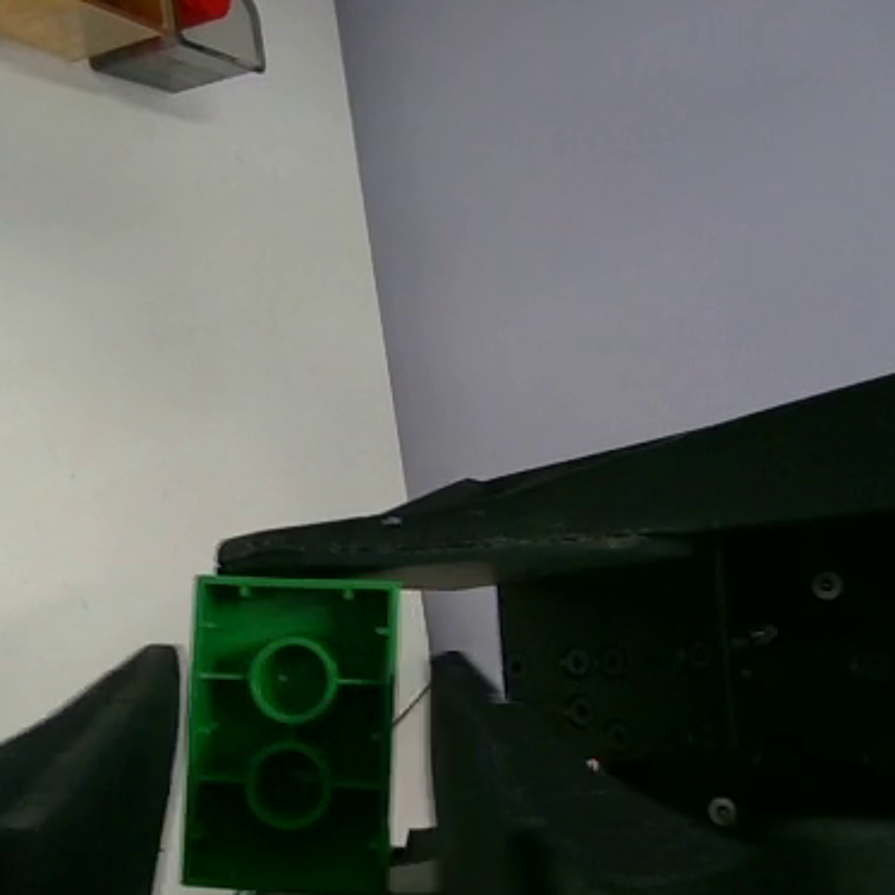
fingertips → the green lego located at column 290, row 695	1.3 centimetres
